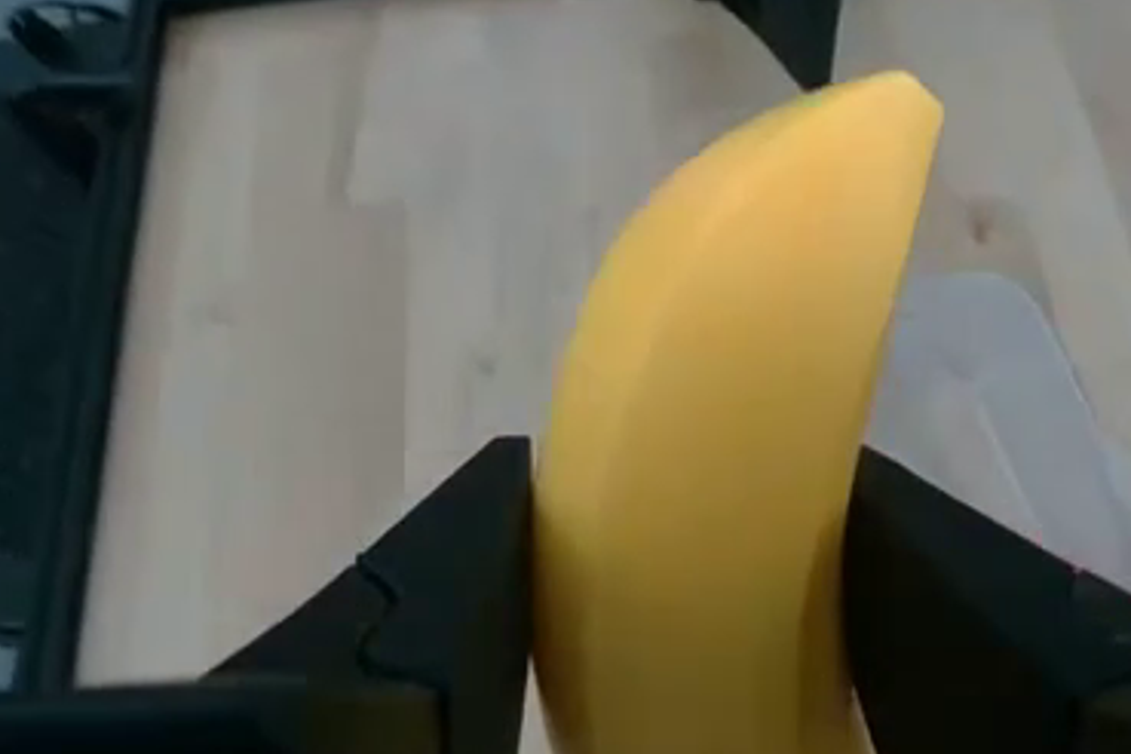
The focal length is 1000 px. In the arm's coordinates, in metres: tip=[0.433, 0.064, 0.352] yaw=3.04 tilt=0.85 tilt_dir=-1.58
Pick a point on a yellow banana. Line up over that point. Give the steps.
Yellow banana: pixel (727, 470)
Where the gripper would land: (700, 498)
Error right in the image: about 0.003 m
Error up in the image: about -0.007 m (measured in the arm's xy plane; from this camera angle, the point appears above the landing spot)
Image right, in the arm's axes = (cos(yaw), sin(yaw)) = (cos(3.04), sin(3.04)) = (-0.995, 0.101)
Image up, in the arm's axes = (-sin(yaw), cos(yaw)) = (-0.101, -0.995)
Move = error right * image right + error up * image up = 0.003 * (-0.995, 0.101) + (-0.007) * (-0.101, -0.995) = (-0.002, 0.007) m
Goal = tip + move = (0.433, 0.064) + (-0.002, 0.007) = (0.431, 0.071) m
Distance to move = sqrt((-0.002)^2 + 0.007^2) = 0.007 m
Lined up to begin with (within 0.02 m)? 0.007 < 0.02, so yes
